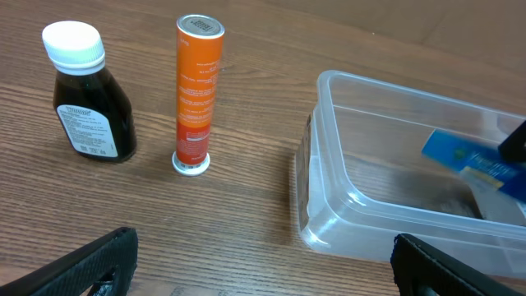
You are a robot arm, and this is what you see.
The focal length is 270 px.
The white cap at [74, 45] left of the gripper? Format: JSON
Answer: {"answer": true}
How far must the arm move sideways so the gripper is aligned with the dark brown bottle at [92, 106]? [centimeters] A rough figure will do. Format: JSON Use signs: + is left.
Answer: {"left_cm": 12}
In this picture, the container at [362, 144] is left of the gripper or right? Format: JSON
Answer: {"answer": "right"}
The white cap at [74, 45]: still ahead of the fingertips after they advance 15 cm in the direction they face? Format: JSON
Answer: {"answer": false}
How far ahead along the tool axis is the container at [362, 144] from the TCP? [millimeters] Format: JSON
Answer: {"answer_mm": 192}
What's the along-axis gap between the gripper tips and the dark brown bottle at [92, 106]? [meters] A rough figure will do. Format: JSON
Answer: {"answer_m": 0.11}
